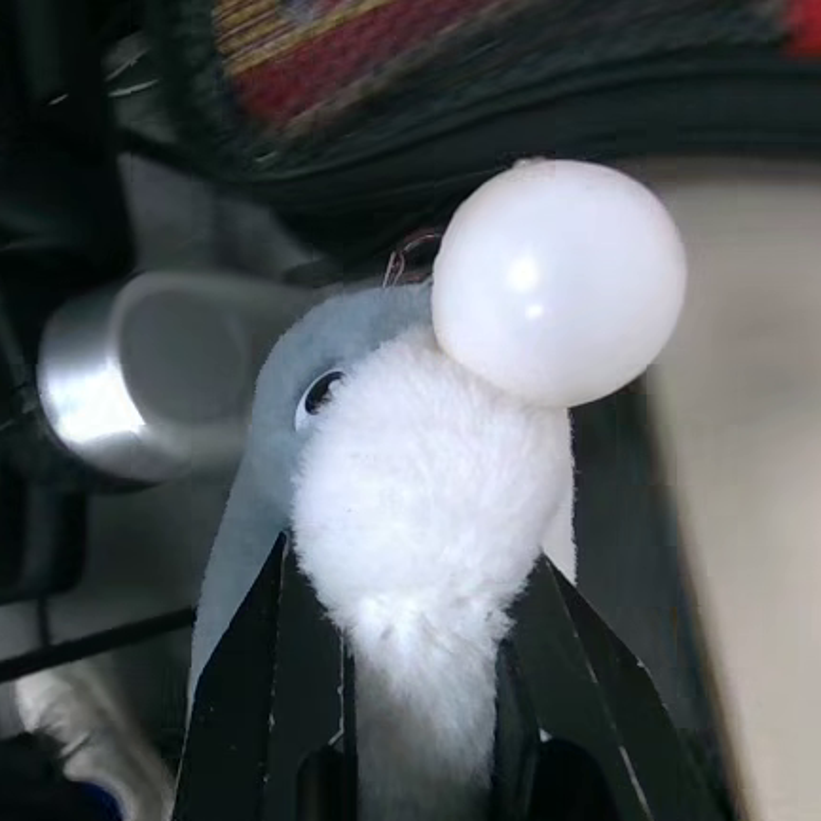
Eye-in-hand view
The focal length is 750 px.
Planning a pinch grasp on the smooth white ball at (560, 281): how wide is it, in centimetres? 2.2cm.
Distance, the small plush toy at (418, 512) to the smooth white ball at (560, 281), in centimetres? 2.3cm.
